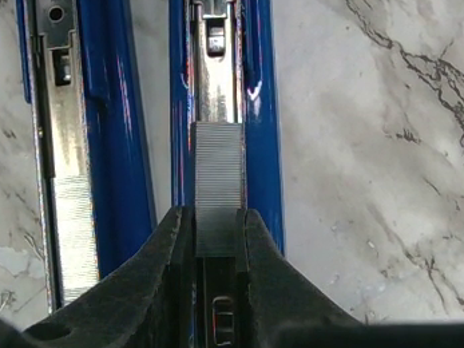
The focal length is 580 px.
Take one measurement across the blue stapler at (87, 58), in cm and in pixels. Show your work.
Actual size ≈ 3.5 cm
Opposite edges: (23, 66), (133, 54)
Size in the image = √((133 − 23)² + (66 − 54)²) = 111 px
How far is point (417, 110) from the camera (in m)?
0.186
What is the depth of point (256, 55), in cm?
18.0
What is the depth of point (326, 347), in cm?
3.3
